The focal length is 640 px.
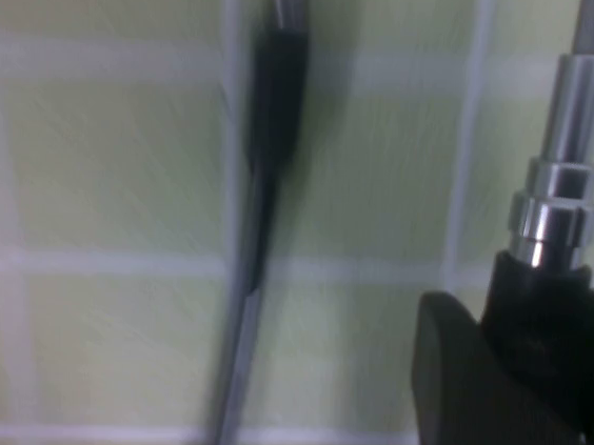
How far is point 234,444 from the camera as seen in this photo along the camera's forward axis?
0.508ft

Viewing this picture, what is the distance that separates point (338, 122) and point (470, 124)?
28 millimetres

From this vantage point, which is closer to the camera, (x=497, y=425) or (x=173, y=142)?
(x=497, y=425)

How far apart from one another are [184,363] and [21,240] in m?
0.046

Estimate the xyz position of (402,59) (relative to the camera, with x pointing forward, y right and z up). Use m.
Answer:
(0.132, 0.022, 0.033)

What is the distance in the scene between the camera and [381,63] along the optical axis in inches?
5.21

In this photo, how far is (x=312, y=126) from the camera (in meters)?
0.135

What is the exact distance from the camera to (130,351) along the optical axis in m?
0.149

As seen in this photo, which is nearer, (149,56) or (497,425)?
(497,425)

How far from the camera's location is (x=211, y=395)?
152mm

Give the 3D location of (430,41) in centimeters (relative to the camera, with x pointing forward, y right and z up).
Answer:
(13.1, 2.7, 3.7)

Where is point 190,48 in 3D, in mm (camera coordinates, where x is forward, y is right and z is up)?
(129, -22, 35)

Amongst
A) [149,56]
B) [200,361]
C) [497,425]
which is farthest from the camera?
[200,361]

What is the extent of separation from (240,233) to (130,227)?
0.080 feet

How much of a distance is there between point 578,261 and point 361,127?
0.166 feet

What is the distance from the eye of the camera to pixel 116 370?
0.492ft

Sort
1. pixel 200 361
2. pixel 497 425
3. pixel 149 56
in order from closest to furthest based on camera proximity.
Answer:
pixel 497 425, pixel 149 56, pixel 200 361

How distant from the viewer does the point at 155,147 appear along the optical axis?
135 mm

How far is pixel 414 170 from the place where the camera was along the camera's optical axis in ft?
0.459

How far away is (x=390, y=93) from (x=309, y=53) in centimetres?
1.9

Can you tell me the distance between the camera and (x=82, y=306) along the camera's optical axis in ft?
0.477

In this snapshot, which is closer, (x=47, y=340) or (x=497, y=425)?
(x=497, y=425)
